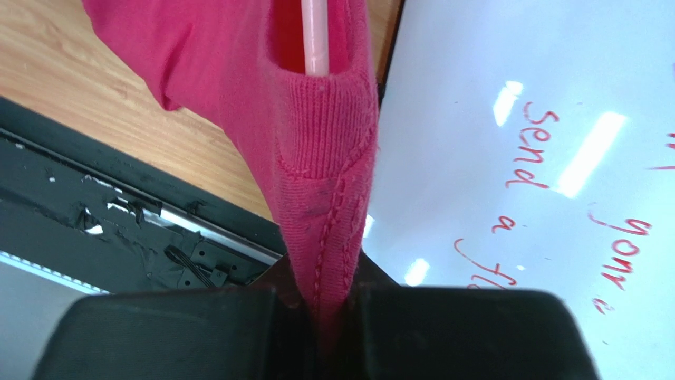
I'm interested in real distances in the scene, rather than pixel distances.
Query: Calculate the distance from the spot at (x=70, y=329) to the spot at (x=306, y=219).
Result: about 1.9 in
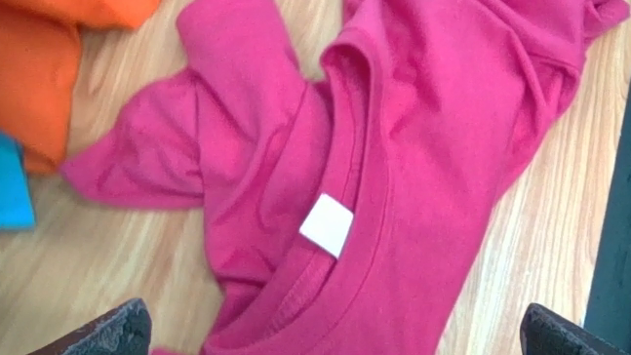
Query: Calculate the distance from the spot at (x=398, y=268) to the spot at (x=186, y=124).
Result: about 6.3 in
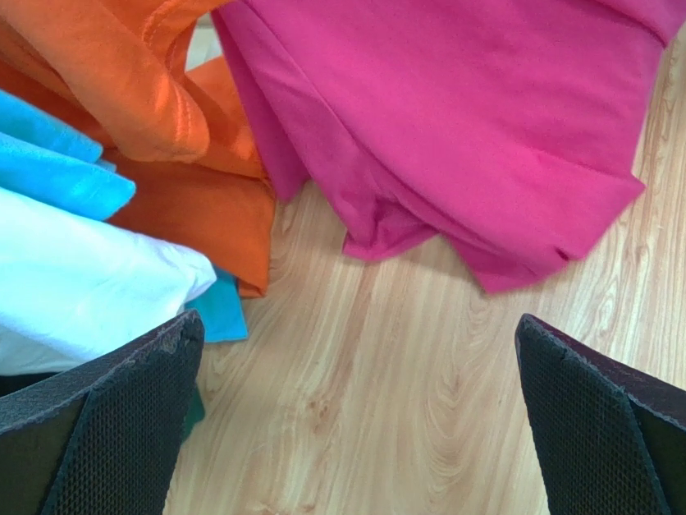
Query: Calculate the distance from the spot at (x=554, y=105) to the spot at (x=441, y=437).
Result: about 10.3 in
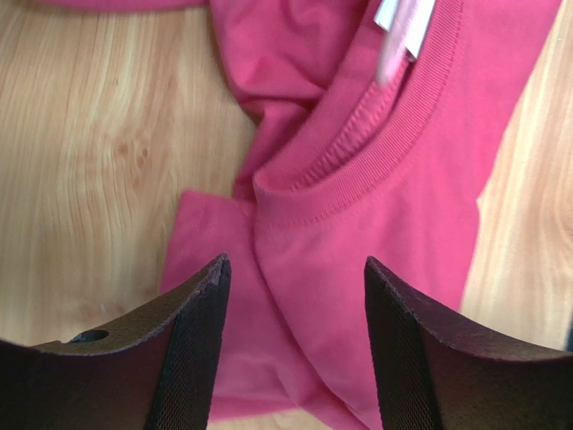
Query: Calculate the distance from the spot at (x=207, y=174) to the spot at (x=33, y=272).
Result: about 4.2 in
